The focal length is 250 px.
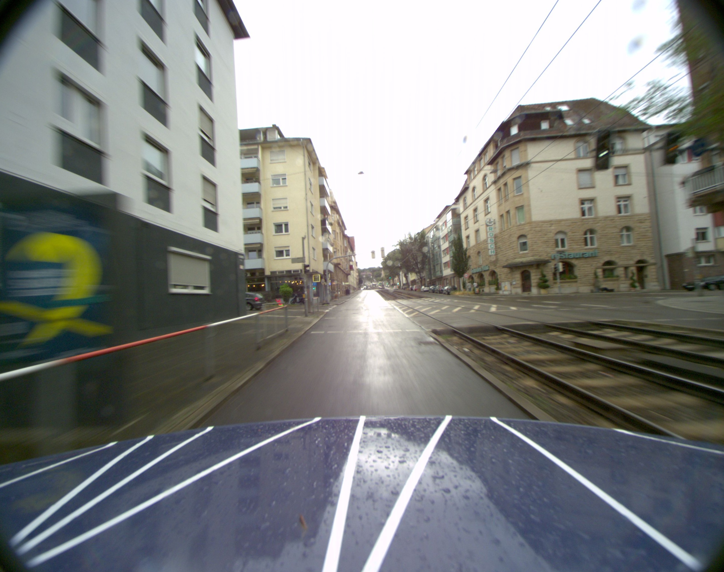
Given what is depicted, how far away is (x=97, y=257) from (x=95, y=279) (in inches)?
8.9

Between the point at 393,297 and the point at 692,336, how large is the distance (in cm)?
1995

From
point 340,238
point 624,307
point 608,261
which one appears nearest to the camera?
point 624,307

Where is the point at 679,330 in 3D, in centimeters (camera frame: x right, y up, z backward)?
(739, -97, -594)

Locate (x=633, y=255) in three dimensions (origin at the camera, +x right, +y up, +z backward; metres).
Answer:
(28.59, 3.55, -26.86)

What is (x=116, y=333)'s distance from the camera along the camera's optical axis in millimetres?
2793

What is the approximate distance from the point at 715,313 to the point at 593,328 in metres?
4.09

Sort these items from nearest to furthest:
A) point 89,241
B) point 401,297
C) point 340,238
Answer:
point 89,241, point 401,297, point 340,238

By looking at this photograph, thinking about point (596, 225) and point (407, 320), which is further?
point (596, 225)

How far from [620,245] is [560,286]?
9.82m

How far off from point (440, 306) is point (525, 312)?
4.47 metres

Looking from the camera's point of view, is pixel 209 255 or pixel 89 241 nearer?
pixel 89 241

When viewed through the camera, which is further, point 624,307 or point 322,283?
point 322,283

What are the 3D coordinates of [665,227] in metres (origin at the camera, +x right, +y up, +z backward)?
(33.42, 6.74, -28.14)

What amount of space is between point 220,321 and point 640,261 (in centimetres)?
3978

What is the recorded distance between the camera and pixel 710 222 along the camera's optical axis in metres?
26.8

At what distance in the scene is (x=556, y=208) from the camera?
27.3 metres

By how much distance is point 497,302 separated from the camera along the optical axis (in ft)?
46.9

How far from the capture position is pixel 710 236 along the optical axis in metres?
26.8

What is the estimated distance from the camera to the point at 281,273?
98.1 ft

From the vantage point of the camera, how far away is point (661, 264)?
1131 inches

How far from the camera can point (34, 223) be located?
267 centimetres

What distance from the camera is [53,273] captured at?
2.68m
